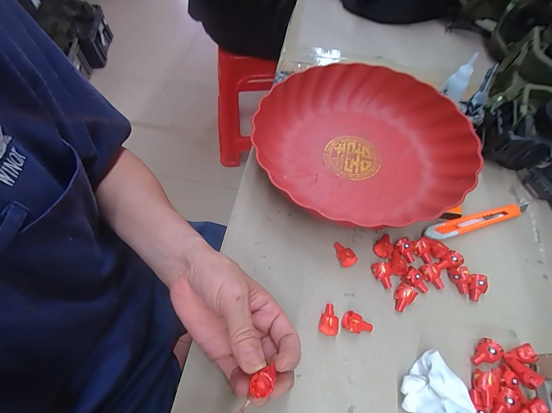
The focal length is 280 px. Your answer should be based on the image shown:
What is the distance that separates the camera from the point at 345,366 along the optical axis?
9.59 inches

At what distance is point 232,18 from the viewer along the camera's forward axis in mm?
733

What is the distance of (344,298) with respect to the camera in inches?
10.80

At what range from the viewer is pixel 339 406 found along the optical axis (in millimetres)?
228

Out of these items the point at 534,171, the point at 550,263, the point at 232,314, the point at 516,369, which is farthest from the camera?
the point at 534,171

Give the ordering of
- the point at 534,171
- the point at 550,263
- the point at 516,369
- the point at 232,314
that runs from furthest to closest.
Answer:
the point at 534,171
the point at 550,263
the point at 516,369
the point at 232,314

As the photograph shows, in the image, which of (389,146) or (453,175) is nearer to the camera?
(453,175)

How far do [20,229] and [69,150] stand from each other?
0.253ft

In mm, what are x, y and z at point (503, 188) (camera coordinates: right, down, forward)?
(278, -22, 346)

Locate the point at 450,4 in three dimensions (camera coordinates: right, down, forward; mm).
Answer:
(304, -352, 492)

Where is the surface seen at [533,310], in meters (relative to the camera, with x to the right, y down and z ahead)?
(0.248, 0.101, 0.273)

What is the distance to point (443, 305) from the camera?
0.900 feet

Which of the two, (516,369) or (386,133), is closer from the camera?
(516,369)

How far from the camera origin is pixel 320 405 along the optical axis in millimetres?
227

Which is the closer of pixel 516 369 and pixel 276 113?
pixel 516 369

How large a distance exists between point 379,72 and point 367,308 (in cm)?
30.0

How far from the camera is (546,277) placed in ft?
0.948

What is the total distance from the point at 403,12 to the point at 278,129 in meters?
0.359

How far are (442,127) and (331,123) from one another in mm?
137

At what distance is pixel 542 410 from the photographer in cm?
21.9

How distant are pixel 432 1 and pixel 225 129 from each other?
80.3 centimetres

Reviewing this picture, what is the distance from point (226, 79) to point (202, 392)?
0.955 m

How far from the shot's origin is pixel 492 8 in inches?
18.23
